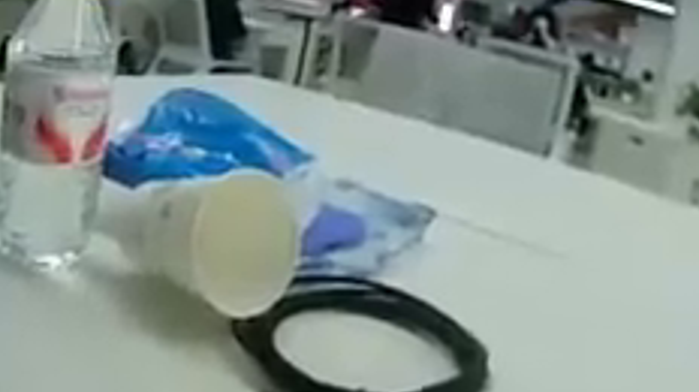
Question: On a slide of this picture viewed from its reverse side, which way from the white paper cup is the bottle @ 58,85, left or right?
A. left
B. right
Answer: B. right

Question: From the viewpoint of someone facing the lens, which side is the white paper cup on when compared to the bottle @ 58,85, left or right?
A. right
B. left
Answer: B. left

Question: Printing this photo line by line beginning at the top, would the bottle @ 58,85 start printing earlier than the white paper cup?
A. yes
B. no
Answer: A. yes

Question: If the image were displayed upside down on a monitor, which of the white paper cup or the bottle @ 58,85 would a viewer see further down the screen?
A. the white paper cup
B. the bottle
Answer: B. the bottle

